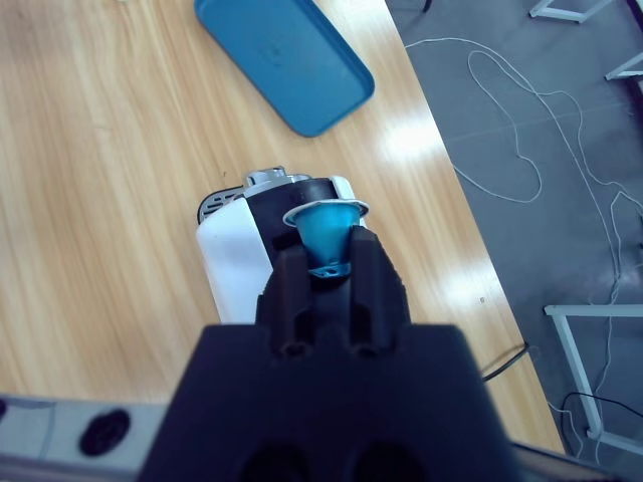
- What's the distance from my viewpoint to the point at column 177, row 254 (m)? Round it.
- approx. 0.3 meters
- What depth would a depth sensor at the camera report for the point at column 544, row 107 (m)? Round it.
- approx. 2.0 meters
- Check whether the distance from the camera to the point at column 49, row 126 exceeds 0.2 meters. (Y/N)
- Y
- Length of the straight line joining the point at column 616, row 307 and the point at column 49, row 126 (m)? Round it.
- approx. 1.9 meters
